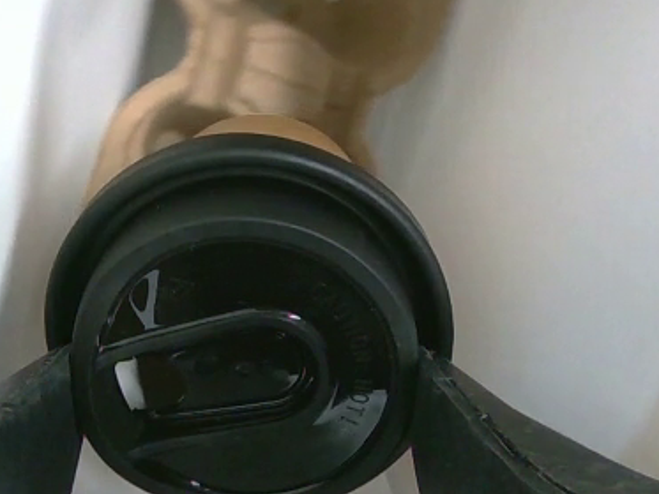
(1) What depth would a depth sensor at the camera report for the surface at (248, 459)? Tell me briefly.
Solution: 0.144 m or so.
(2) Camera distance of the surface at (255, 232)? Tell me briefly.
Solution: I'd estimate 0.125 m.
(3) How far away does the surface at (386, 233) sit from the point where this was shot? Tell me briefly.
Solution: About 0.140 m from the camera.
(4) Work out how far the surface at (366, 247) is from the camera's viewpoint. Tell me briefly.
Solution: Roughly 0.133 m.
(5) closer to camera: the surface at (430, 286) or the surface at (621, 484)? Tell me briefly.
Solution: The surface at (621, 484), it seems.
